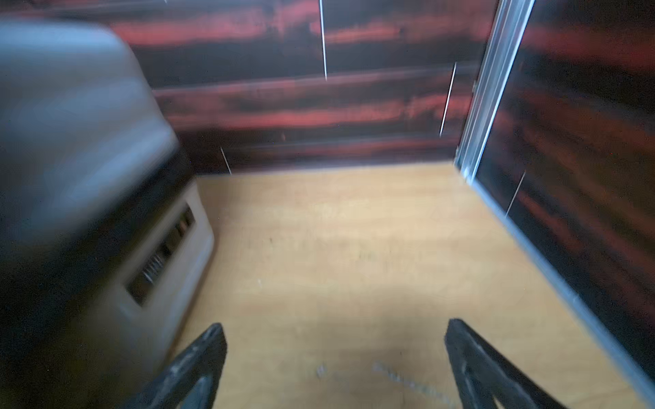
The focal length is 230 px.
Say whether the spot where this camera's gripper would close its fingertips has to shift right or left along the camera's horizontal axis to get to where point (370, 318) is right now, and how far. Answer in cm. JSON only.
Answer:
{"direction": "right", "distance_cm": 4.3}

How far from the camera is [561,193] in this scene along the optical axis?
29.7 centimetres

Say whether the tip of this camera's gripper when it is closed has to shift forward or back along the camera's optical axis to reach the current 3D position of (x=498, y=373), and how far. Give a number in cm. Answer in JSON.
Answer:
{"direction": "back", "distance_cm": 2.9}

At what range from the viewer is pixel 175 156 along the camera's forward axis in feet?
0.791

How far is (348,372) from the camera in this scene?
7.94 inches

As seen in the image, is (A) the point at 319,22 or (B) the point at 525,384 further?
(A) the point at 319,22

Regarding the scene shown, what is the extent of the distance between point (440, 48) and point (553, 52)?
146mm

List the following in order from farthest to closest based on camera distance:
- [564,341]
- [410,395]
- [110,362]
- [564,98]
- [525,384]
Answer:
[564,98], [564,341], [410,395], [110,362], [525,384]

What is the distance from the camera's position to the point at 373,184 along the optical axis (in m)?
0.435

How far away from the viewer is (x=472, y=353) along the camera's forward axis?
8.0 cm

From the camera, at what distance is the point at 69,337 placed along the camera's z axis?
13.6 centimetres

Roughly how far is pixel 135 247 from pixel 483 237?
394mm

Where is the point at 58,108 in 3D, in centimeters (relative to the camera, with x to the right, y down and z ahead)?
(-16.1, -5.3, 13.7)

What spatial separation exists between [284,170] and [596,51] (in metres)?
0.471

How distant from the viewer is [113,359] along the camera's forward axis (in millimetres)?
162

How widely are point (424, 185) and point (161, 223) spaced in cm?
39.9

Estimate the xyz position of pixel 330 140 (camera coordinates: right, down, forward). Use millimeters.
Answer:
(4, -121, 471)

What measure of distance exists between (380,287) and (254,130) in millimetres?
367

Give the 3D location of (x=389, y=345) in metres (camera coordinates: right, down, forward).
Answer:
(0.057, 0.125, 0.217)

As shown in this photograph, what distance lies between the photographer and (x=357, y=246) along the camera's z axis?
31.6 cm

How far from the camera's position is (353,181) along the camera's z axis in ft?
1.469

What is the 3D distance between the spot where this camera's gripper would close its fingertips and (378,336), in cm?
15.3

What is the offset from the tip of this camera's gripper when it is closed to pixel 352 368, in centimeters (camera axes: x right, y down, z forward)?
(2.1, 8.6, 10.9)

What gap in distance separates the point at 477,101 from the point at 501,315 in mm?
350

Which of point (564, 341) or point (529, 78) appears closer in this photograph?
point (564, 341)

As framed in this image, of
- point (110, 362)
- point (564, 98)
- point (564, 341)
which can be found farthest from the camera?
point (564, 98)

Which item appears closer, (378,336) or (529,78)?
(378,336)
